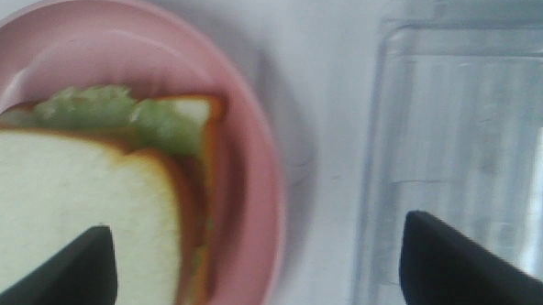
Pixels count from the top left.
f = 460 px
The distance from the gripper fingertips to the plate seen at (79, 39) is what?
Approximately 17.3cm.
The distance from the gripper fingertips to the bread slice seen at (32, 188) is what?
Approximately 12.7cm.
